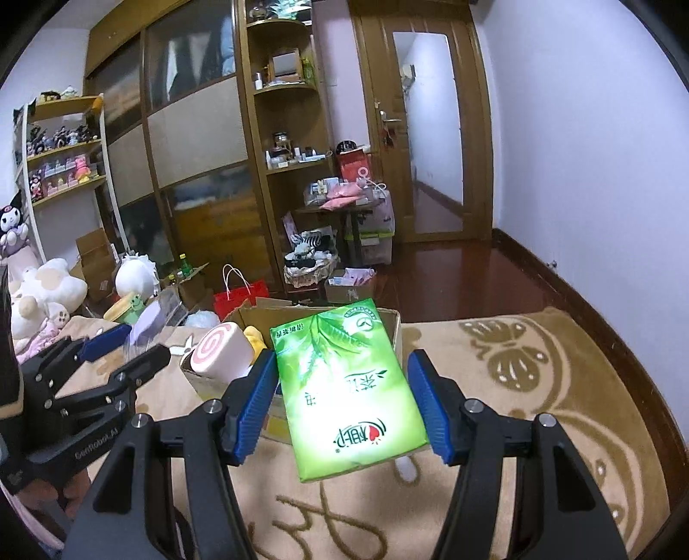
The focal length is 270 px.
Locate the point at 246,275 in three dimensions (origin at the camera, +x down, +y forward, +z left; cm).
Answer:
(-6.7, 153.6, 58.7)

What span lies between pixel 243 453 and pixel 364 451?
43 millimetres

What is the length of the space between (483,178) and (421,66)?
0.955 meters

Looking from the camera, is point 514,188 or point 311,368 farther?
point 514,188

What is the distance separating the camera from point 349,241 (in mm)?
1566

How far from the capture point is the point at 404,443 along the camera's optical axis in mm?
81

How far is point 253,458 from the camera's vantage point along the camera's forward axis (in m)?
0.263

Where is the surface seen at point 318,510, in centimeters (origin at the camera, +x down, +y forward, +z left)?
(23.0, 20.0, 2.5)

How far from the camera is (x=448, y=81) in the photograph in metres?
1.359

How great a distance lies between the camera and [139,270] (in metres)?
0.923

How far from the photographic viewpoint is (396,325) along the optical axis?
285 millimetres

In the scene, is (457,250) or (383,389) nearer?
(383,389)

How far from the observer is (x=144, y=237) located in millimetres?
1487

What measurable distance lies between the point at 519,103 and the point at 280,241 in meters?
1.720

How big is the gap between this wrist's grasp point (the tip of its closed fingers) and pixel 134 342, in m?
0.164

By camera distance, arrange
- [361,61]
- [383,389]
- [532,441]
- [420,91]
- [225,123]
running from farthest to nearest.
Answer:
[420,91]
[361,61]
[225,123]
[383,389]
[532,441]

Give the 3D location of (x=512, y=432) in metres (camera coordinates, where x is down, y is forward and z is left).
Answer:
(0.046, 0.061, -0.053)

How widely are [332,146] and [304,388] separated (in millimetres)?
1627

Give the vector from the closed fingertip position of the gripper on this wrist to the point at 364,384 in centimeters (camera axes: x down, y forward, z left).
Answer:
(0.1, -3.2, -0.7)

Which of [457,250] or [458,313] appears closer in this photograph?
[458,313]

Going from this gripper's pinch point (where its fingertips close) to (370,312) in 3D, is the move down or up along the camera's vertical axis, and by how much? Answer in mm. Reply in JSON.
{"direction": "up", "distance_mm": 25}

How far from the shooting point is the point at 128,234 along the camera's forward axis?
1454mm

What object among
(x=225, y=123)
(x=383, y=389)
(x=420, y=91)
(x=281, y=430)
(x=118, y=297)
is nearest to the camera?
(x=383, y=389)

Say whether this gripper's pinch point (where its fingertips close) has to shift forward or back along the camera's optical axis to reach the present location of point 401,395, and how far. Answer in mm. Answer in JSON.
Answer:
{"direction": "back", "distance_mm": 37}

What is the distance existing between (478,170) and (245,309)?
6.258ft

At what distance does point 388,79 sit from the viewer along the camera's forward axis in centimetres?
138.8

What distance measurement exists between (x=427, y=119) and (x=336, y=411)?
198.9 cm
